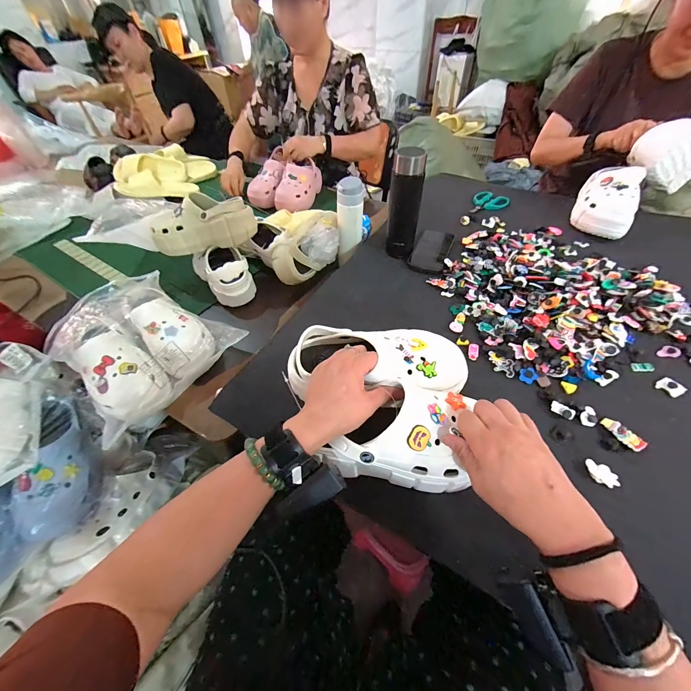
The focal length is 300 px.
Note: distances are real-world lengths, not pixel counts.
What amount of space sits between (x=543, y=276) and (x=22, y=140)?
75.67 inches

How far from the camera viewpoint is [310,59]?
3.354 ft

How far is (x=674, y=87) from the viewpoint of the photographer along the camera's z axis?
2.429ft

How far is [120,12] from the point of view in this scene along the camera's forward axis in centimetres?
124.3

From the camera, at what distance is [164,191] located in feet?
3.527

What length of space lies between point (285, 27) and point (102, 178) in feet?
2.661

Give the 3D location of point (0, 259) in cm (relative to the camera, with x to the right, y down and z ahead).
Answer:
(-92.1, -23.1, 79.2)

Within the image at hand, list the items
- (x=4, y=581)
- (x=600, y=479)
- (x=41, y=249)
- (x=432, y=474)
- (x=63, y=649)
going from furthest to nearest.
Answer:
(x=41, y=249)
(x=4, y=581)
(x=600, y=479)
(x=432, y=474)
(x=63, y=649)

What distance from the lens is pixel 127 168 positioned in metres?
1.033

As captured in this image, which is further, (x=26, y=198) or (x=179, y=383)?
(x=26, y=198)

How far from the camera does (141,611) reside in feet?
0.812

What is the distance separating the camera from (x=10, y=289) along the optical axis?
29.91 inches

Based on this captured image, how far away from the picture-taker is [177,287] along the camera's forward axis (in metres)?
0.790

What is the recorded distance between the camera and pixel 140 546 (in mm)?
261

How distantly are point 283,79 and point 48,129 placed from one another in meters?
1.224

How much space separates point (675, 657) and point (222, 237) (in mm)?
874

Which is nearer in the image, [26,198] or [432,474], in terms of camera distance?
[432,474]

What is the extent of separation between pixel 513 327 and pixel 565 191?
0.816 m

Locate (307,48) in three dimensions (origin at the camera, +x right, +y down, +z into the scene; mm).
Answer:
(-122, -965, 964)

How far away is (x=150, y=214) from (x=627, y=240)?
1158 mm

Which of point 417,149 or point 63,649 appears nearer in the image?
point 63,649

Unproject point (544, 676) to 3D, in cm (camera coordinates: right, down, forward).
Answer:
(25.9, 43.2, 38.7)

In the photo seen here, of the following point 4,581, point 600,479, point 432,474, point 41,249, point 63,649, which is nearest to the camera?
point 63,649
